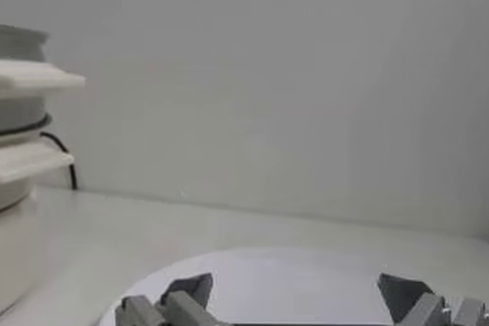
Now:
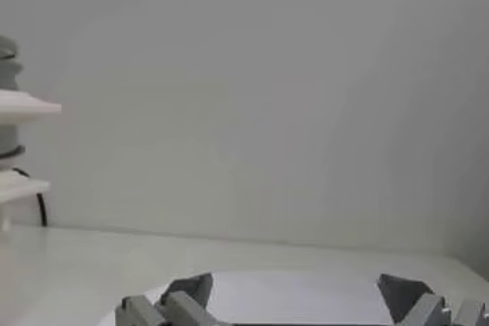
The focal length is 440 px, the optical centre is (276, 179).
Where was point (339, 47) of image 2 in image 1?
[376, 18]
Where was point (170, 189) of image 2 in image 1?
[197, 160]
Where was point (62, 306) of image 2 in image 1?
[88, 274]
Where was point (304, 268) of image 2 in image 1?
[328, 246]
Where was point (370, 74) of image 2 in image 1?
[407, 47]
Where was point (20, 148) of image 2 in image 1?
[47, 118]
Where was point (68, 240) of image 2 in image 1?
[97, 206]
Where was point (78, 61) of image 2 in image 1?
[108, 26]
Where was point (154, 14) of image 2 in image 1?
out of view
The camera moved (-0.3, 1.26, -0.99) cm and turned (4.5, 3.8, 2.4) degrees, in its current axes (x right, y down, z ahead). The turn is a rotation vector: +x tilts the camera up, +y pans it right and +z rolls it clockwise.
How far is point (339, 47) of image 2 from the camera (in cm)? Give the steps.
In image 1: (376, 18)
Lens distortion: small
Without the rotation = (376, 18) rotated by (-4.5, -3.8, -2.4) degrees = (338, 55)
Parallax in y = 55 - 47 = 8 px, too small to triangulate
Estimated depth ≈ 62.6 cm
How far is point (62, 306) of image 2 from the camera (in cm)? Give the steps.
In image 1: (88, 274)
Lens distortion: small
Without the rotation = (88, 274) rotated by (-4.5, -3.8, -2.4) degrees = (53, 323)
Parallax in y = 323 - 306 = 17 px
Pixels from centre = 323 - 179 = 144 px
Depth = (focal length * move down - pixels from centre * move ahead) / parallax = (440 * 1.26 - 144 * (-0.99)) / 17 = (554.4 - (-142.56)) / 17 = 696.96 / 17 = 41.0 cm
